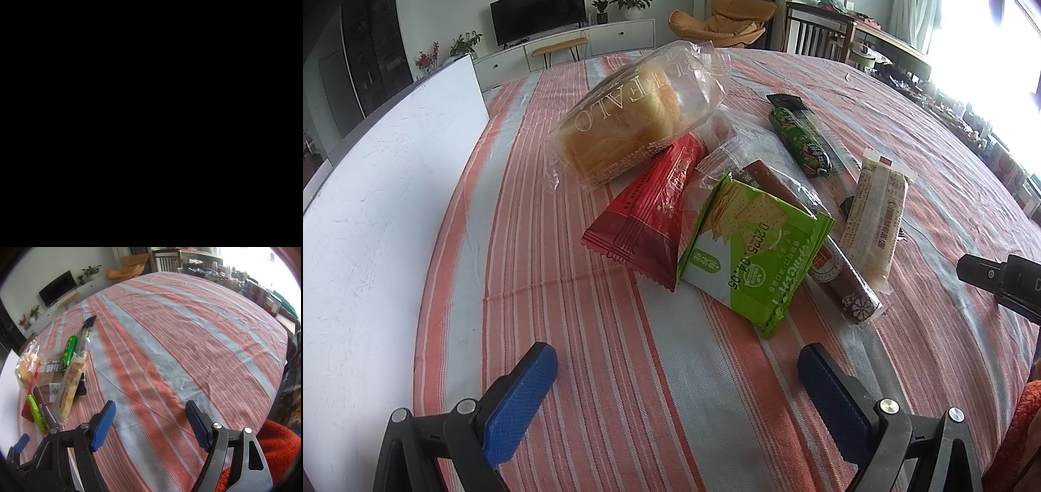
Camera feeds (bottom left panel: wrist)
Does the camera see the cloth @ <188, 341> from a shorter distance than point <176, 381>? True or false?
false

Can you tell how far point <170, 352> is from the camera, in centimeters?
16.1 centimeters

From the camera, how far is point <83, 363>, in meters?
0.139 meters

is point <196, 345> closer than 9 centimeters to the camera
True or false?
false

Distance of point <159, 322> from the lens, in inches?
8.0 inches

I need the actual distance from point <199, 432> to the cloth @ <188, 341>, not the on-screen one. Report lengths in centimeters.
13.1 centimeters

